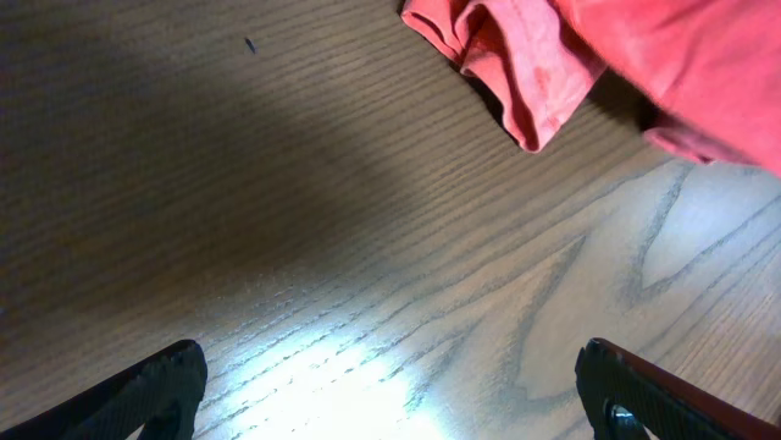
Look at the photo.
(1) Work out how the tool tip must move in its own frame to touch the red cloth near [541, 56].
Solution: 2.5 in right, 2.4 in up, 4.4 in forward
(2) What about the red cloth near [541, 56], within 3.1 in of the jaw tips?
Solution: no
